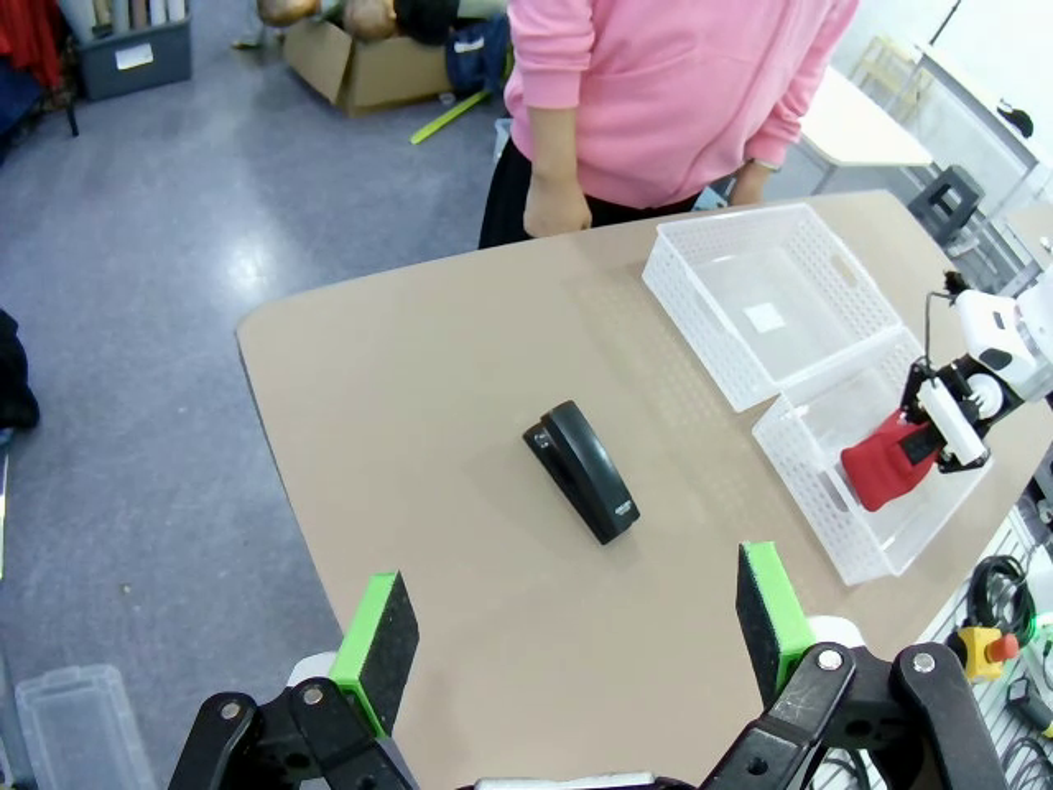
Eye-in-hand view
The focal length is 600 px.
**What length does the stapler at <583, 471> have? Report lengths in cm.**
11.2

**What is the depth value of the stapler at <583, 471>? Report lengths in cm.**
46.5

